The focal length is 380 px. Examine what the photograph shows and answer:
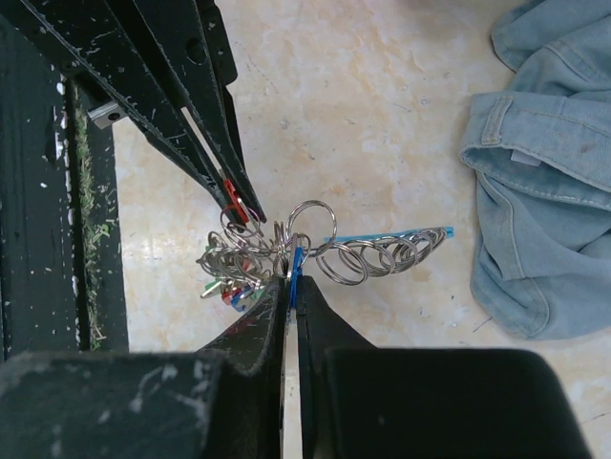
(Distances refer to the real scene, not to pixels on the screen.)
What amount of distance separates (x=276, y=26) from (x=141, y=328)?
12.68 inches

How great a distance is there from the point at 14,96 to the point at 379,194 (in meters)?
0.359

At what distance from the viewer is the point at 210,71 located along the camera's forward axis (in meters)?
0.146

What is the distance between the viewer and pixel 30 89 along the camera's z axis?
352mm

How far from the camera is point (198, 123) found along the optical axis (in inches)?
6.05

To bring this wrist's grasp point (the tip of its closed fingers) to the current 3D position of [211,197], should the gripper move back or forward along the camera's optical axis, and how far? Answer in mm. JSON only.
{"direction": "forward", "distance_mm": 205}

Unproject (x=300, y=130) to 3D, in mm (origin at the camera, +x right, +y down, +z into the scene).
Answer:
(-5, -100, 368)

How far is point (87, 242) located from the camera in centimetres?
35.5

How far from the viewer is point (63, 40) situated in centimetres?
12.0

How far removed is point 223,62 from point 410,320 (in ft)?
0.906

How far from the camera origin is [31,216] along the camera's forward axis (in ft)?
1.111

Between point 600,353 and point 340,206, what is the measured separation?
0.295 m

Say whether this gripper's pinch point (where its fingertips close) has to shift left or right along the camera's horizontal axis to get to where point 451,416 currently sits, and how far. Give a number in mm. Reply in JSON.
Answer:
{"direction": "right", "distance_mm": 16}

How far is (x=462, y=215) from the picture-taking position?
369 mm

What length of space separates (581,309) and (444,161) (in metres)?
0.184

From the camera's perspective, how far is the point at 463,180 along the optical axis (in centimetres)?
37.3

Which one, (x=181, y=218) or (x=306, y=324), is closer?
(x=306, y=324)

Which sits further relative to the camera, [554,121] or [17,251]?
[17,251]

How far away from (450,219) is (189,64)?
0.977ft

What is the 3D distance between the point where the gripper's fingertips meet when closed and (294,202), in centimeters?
21.6

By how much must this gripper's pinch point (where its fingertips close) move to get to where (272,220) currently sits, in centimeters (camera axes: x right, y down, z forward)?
(-2.7, -3.2, 20.7)

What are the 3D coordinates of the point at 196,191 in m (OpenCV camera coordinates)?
(-0.103, -0.039, 0.354)

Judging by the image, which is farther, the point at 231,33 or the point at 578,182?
the point at 231,33

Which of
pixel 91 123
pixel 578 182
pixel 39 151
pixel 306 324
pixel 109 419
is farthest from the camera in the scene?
pixel 91 123

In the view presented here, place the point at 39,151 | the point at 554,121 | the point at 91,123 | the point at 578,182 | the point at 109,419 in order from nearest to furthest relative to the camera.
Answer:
the point at 109,419 < the point at 554,121 < the point at 578,182 < the point at 39,151 < the point at 91,123

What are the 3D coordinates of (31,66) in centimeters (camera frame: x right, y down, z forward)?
(-26.3, -15.9, 35.4)

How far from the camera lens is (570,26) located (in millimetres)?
340
